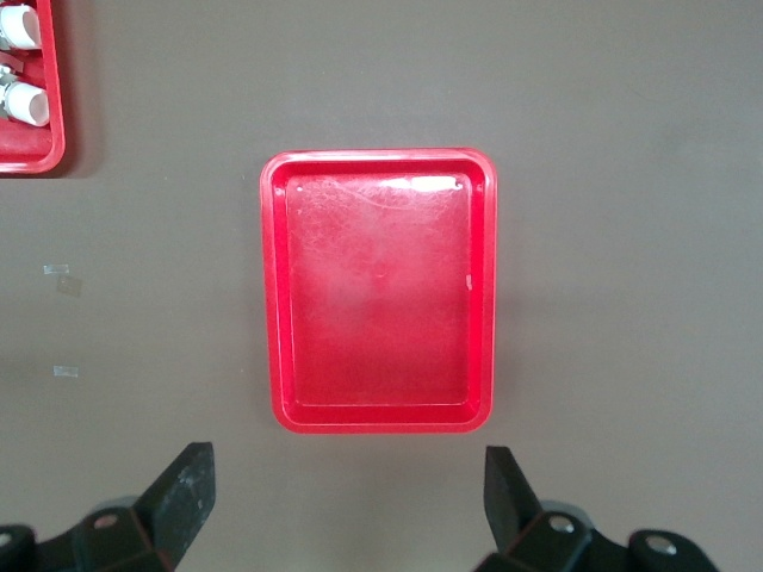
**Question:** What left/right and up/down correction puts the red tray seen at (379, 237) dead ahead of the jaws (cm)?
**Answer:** right by 0.9 cm; up by 7.4 cm

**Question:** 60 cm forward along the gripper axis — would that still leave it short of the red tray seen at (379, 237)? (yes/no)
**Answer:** no

